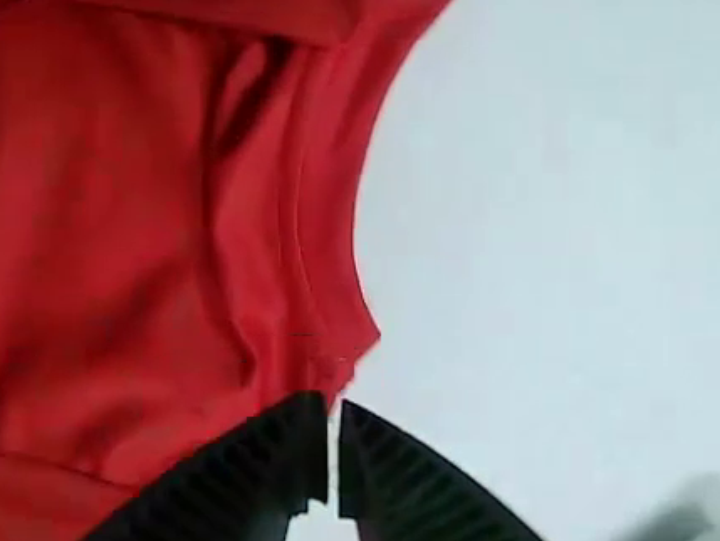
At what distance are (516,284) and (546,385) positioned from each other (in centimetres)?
3.8

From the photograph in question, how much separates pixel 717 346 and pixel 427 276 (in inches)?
4.62

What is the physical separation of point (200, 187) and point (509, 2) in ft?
0.39

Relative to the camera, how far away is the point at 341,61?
24.7 centimetres

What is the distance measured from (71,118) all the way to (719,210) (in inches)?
8.86

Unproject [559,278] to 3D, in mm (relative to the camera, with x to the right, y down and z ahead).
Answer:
(70, 3, 270)

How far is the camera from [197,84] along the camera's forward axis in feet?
0.78

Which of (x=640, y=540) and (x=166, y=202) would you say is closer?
(x=166, y=202)

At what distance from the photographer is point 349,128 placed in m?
0.25

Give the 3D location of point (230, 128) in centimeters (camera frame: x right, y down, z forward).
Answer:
(-4.1, -4.4, 24.0)

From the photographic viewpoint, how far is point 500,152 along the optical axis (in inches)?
10.29

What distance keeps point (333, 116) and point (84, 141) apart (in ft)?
0.25

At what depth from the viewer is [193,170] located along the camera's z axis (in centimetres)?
23.8

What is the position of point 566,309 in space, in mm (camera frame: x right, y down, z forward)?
(73, 14, 272)

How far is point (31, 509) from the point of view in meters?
0.23

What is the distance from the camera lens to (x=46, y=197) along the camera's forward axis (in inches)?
8.99

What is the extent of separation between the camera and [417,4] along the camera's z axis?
0.824ft

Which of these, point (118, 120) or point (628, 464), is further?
point (628, 464)

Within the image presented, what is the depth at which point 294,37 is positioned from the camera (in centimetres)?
24.0
